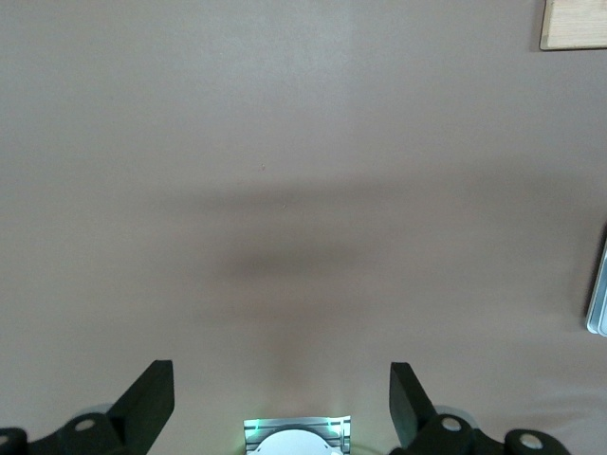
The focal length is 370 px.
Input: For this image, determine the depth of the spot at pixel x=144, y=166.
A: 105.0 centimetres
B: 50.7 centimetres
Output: B
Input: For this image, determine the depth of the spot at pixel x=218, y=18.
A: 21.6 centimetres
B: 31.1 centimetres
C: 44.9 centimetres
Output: C
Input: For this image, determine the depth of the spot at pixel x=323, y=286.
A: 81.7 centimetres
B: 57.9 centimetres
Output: B
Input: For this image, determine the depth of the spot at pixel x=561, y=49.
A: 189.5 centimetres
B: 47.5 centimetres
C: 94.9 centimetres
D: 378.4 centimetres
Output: B
